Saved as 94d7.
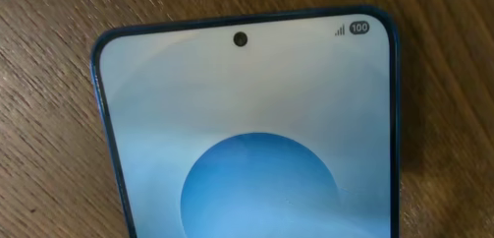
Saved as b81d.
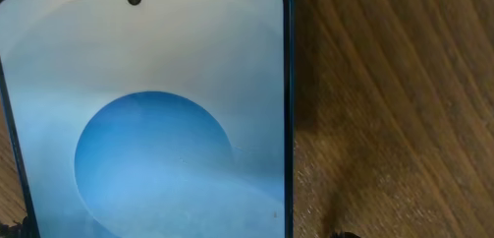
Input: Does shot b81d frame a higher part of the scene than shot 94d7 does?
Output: No.
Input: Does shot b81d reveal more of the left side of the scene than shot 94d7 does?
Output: No.
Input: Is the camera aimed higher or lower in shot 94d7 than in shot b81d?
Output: Higher.
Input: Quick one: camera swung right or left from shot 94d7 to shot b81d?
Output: Right.
